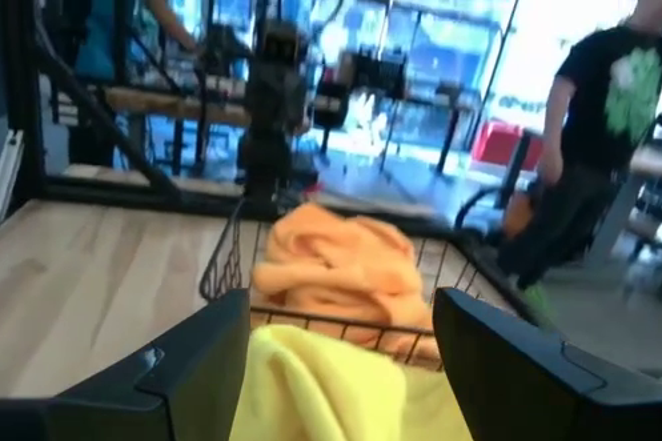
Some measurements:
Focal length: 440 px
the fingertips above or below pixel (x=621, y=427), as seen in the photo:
above
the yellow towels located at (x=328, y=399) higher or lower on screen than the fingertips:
lower
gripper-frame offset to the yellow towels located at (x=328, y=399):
left 3 mm / down 97 mm / forward 81 mm
